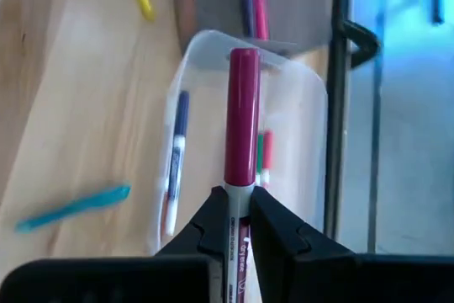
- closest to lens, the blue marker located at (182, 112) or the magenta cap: the magenta cap
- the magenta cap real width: 1.0 cm
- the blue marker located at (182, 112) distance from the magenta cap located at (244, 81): 18.2 cm
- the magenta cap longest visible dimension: 4.6 cm
